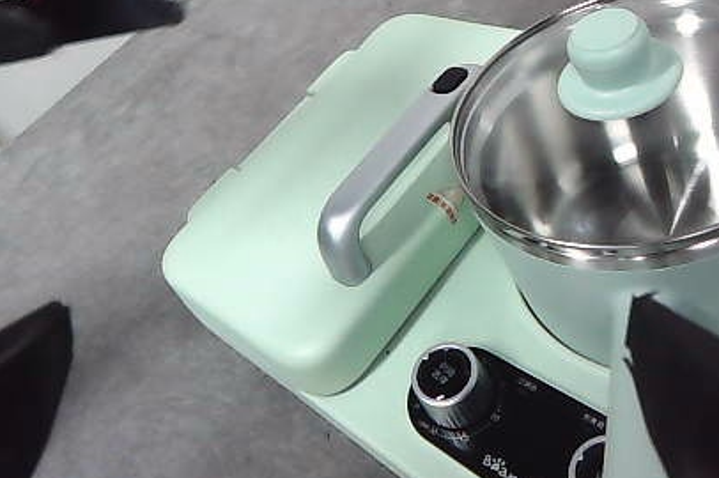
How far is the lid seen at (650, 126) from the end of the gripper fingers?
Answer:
Around 0.228 metres.
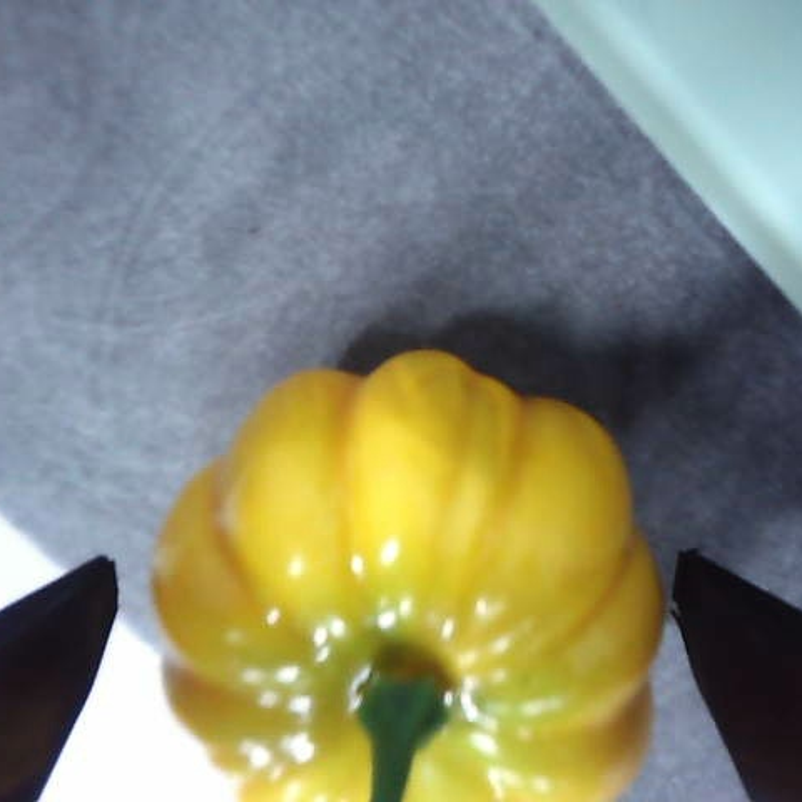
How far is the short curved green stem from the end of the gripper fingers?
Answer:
Around 0.027 metres.
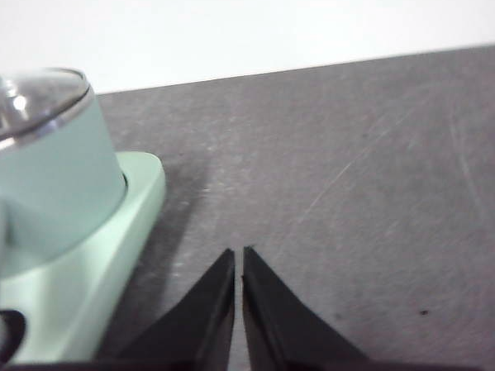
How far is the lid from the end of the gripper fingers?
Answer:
Around 0.218 metres.
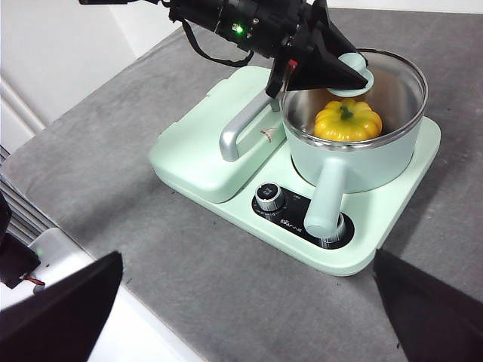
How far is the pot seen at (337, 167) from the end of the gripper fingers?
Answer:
Around 0.264 metres.
